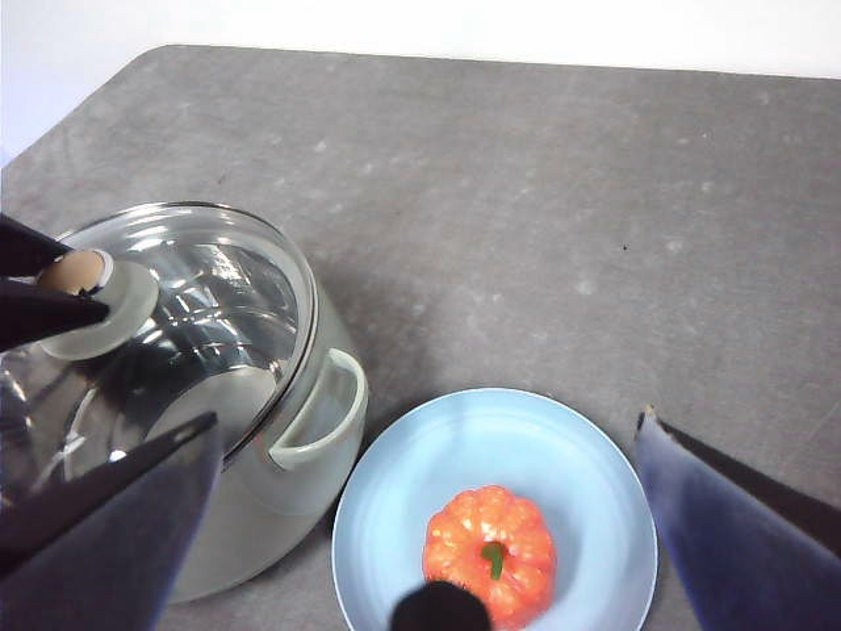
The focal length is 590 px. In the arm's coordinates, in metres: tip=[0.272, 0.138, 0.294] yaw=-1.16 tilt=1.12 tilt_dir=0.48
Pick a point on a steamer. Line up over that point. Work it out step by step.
Steamer: pixel (284, 488)
Spot straight below the gripper: below the image
Gap right in the image ≈ -0.108 m
Gap up in the image ≈ 0.083 m
Image right, in the arm's axes = (cos(yaw), sin(yaw)) = (cos(-1.16), sin(-1.16)) = (0.399, -0.917)
Image up, in the arm's axes = (-sin(yaw), cos(yaw)) = (0.917, 0.399)
Move = gap right × image right + gap up × image up = -0.108 × (0.399, -0.917) + 0.083 × (0.917, 0.399) = (0.033, 0.132) m
Goal = tip + move = (0.272, 0.138) + (0.033, 0.132) = (0.305, 0.270) m
Length of the move = √(0.033² + 0.132²) = 0.136 m
Already lined up (within 0.02 m)? 0.136 ≥ 0.02, so no
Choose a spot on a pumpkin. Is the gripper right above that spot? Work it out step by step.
Pumpkin: pixel (489, 538)
Spot straight below the gripper: below the image
Gap right in the image ≈ 0.007 m
Gap up in the image ≈ 0.060 m
Image right, in the arm's axes = (cos(yaw), sin(yaw)) = (cos(-1.16), sin(-1.16)) = (0.399, -0.917)
Image up, in the arm's axes = (-sin(yaw), cos(yaw)) = (0.917, 0.399)
Move = gap right × image right + gap up × image up = 0.007 × (0.399, -0.917) + 0.060 × (0.917, 0.399) = (0.058, 0.018) m
Goal = tip + move = (0.272, 0.138) + (0.058, 0.018) = (0.330, 0.156) m
Length of the move = √(0.058² + 0.018²) = 0.061 m
Lined up (within 0.02 m)? 0.061 ≥ 0.02, so no
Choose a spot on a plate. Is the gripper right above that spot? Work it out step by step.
Plate: pixel (564, 475)
Spot straight below the gripper: below the image
Gap right in the image ≈ 0.058 m
Gap up in the image ≈ 0.120 m
Image right, in the arm's axes = (cos(yaw), sin(yaw)) = (cos(-1.16), sin(-1.16)) = (0.399, -0.917)
Image up, in the arm's axes = (-sin(yaw), cos(yaw)) = (0.917, 0.399)
Move = gap right × image right + gap up × image up = 0.058 × (0.399, -0.917) + 0.120 × (0.917, 0.399) = (0.133, -0.005) m
Goal = tip + move = (0.272, 0.138) + (0.133, -0.005) = (0.405, 0.133) m
Length of the move = √(0.133² + (-0.005)²) = 0.133 m
Lined up (within 0.02 m)? 0.133 ≥ 0.02, so no
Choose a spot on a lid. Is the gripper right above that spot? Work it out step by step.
Lid: pixel (209, 309)
Spot straight below the gripper: below the image
Gap right in the image ≈ -0.198 m
Gap up in the image ≈ 0.240 m
Image right, in the arm's axes = (cos(yaw), sin(yaw)) = (cos(-1.16), sin(-1.16)) = (0.399, -0.917)
Image up, in the arm's axes = (-sin(yaw), cos(yaw)) = (0.917, 0.399)
Move = gap right × image right + gap up × image up = -0.198 × (0.399, -0.917) + 0.240 × (0.917, 0.399) = (0.141, 0.277) m
Goal = tip + move = (0.272, 0.138) + (0.141, 0.277) = (0.413, 0.415) m
Length of the move = √(0.141² + 0.277²) = 0.311 m
Lined up (within 0.02 m)? 0.311 ≥ 0.02, so no
